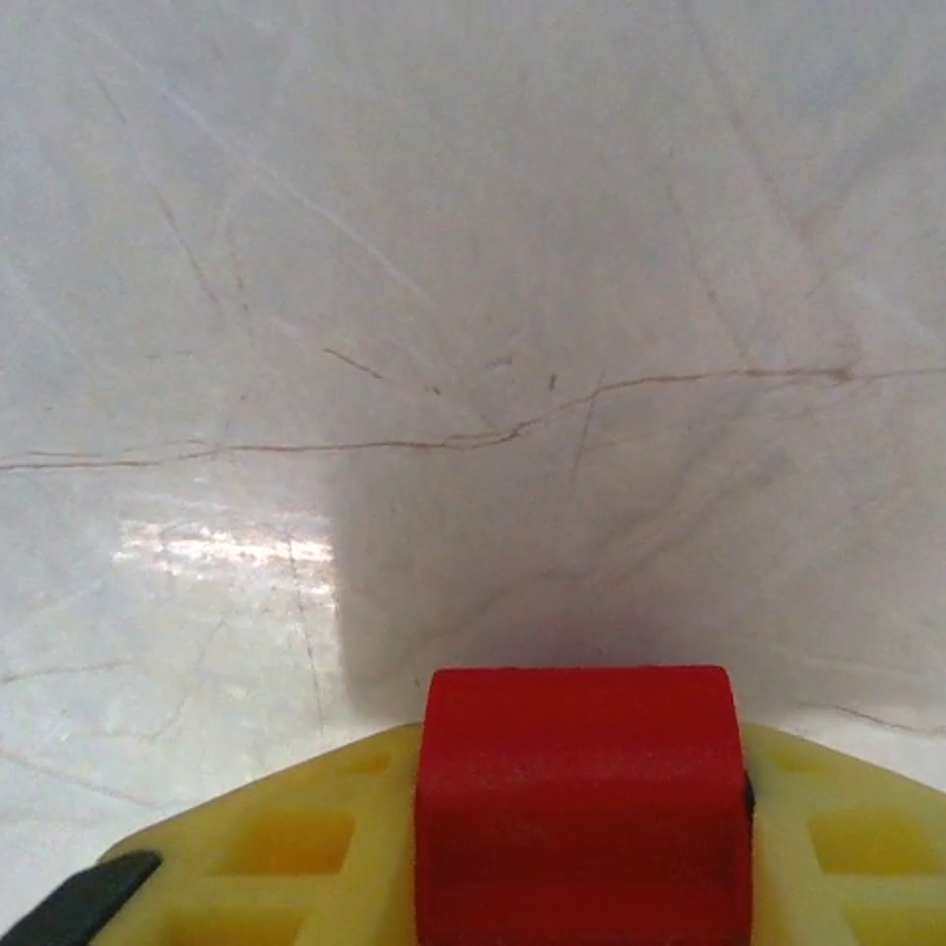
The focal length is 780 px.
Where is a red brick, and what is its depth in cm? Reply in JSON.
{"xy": [580, 791], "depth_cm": 7.2}
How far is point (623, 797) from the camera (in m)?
0.072
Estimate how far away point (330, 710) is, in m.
0.100
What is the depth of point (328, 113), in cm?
7.3
